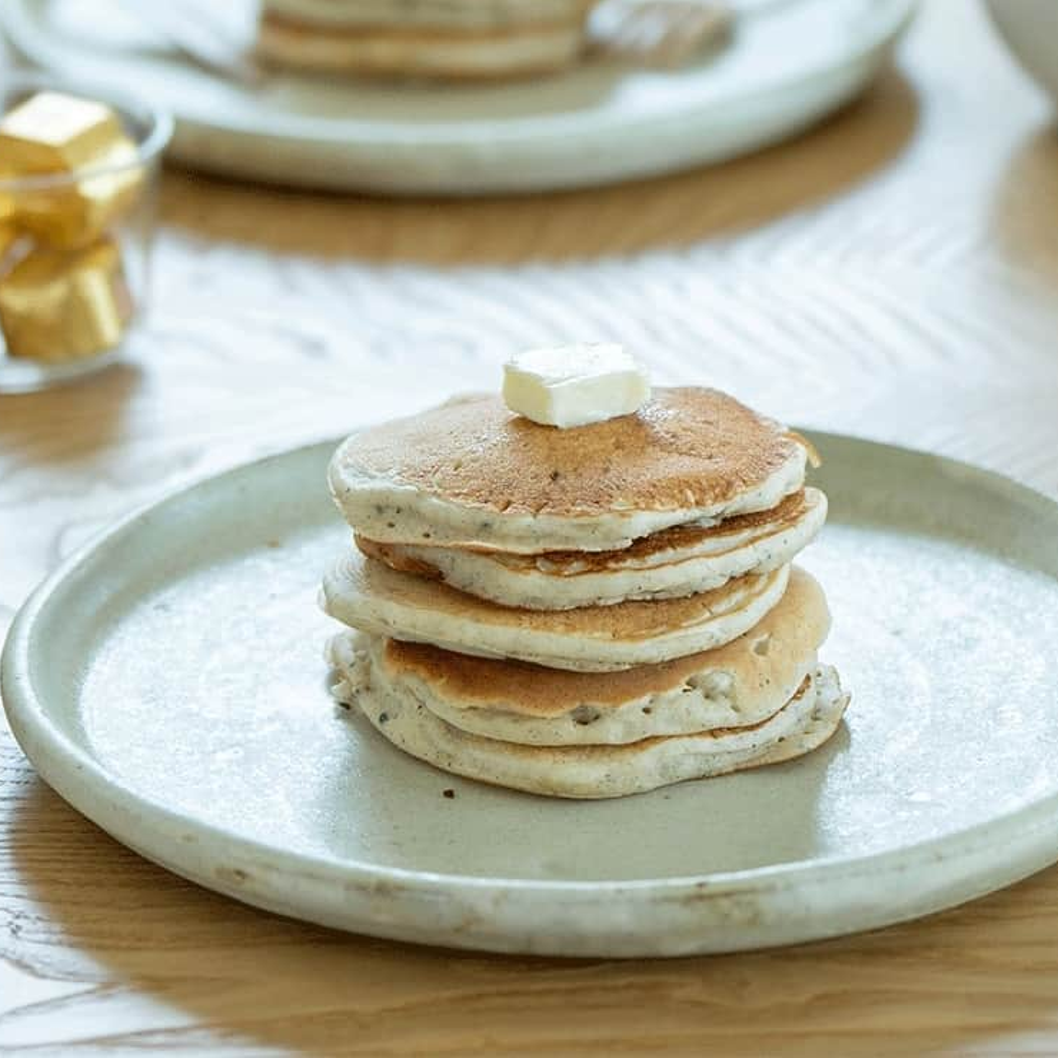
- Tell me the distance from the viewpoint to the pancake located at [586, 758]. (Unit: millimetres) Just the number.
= 757
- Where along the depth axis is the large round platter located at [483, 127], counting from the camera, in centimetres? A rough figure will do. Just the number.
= 106
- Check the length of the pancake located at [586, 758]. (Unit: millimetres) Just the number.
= 93
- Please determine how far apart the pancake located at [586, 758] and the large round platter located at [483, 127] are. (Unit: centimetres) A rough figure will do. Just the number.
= 32
